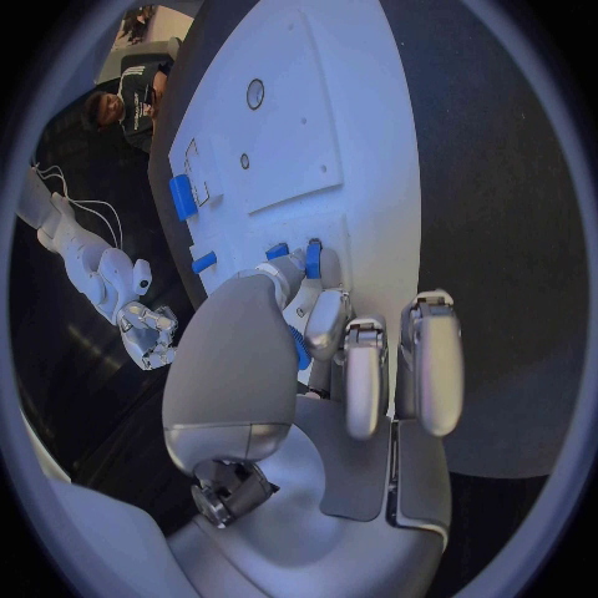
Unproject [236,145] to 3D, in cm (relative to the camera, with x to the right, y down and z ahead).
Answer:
(-6.4, -12.2, 13.4)

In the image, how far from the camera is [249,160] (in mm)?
132

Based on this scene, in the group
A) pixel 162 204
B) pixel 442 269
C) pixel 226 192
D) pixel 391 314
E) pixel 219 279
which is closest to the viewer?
pixel 442 269

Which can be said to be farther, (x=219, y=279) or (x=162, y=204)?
(x=162, y=204)

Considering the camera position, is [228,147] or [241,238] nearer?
[228,147]

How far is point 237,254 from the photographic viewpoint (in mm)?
214

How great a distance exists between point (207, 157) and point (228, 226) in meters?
0.076

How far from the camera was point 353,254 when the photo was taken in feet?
0.398

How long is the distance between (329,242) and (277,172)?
0.209ft

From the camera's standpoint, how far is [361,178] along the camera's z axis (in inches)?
3.70

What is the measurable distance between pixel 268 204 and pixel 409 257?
0.393 ft

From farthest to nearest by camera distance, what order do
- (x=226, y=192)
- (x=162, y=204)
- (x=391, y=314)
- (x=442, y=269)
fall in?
(x=162, y=204) → (x=226, y=192) → (x=391, y=314) → (x=442, y=269)

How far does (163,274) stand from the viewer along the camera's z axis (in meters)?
0.717

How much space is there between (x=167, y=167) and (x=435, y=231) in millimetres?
451

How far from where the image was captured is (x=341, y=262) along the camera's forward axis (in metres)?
0.125

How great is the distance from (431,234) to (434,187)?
0.024m

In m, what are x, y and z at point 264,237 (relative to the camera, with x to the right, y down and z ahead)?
(-0.036, -0.050, 0.163)

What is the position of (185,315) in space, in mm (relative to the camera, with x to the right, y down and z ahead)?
(-704, 83, 887)

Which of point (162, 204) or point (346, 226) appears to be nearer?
point (346, 226)

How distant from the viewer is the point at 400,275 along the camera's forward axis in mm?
106

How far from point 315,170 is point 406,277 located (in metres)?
0.088

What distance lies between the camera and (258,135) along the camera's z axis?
11.6cm

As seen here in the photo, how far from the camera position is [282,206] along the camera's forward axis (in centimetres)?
14.2
